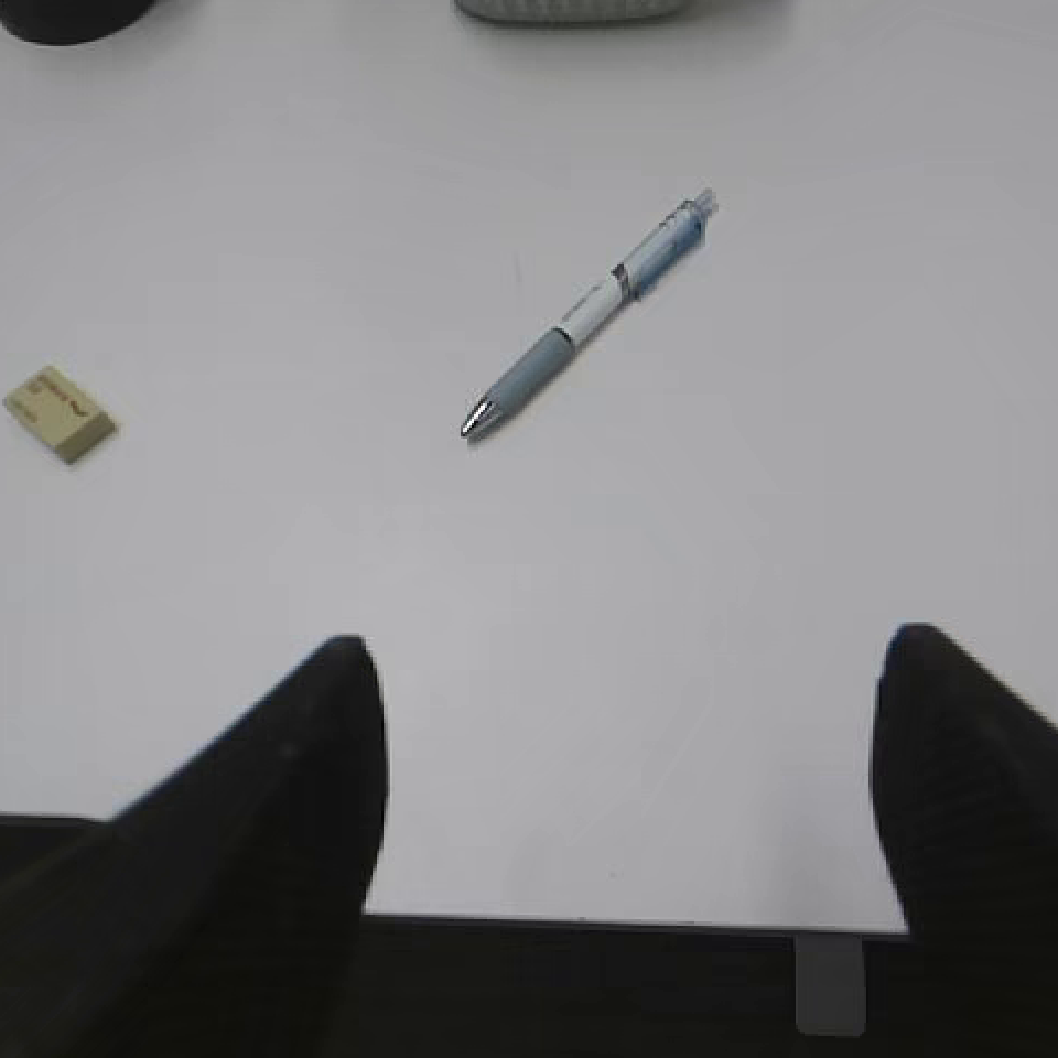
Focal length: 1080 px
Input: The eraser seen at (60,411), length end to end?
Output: About 3.4 centimetres.
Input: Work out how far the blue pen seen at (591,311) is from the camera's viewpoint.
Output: About 39.8 centimetres.
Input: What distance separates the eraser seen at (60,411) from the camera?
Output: About 37.7 centimetres.
